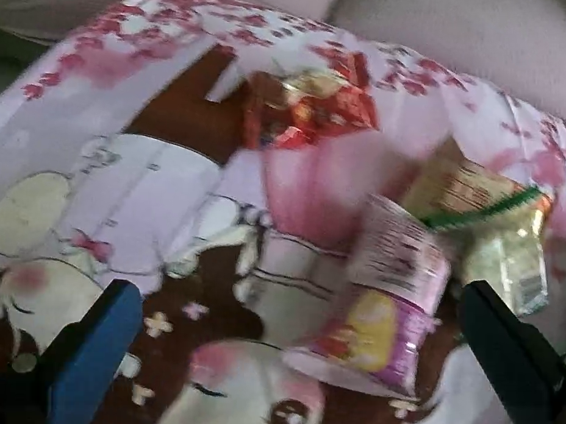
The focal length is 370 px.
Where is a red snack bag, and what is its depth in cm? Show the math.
Position in the image: (293, 111)
Edges: (245, 117), (368, 90)
Size in pixels = √((368 - 245)² + (117 - 90)²) = 126 px
Actual size ≈ 8.2 cm
Distance from the camera = focal length × actual size / size in pixels = 370 × 8.2 / 126 = 24.1 cm
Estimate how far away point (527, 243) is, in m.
0.17
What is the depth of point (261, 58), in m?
0.30
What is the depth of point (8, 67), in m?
0.80
